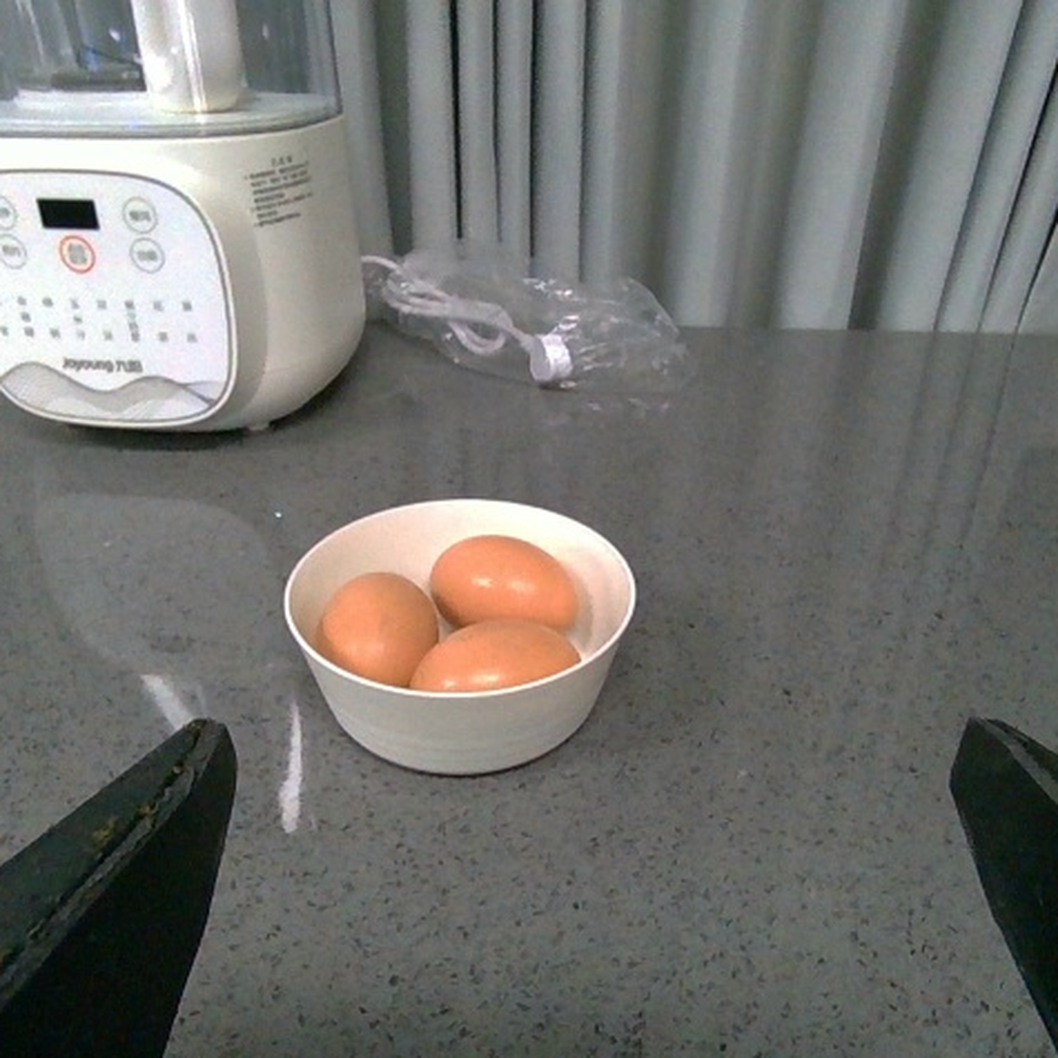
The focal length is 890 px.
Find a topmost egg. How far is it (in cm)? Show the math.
Position in the image: (491, 578)
Edge pixels: (430, 580), (573, 583)
Apparent span = √((573 - 430)² + (583 - 580)²) = 143 px
True span ≈ 5.4 cm
Distance from the camera = focal length · true span / apparent span = 890 · 5.4 / 143 = 33.6 cm
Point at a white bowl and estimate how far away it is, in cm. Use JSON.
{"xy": [495, 729], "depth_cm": 26.9}
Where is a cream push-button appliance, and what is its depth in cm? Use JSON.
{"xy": [150, 217], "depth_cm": 42.8}
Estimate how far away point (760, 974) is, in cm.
23.0
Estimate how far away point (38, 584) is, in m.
0.39
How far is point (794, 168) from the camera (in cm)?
67.7
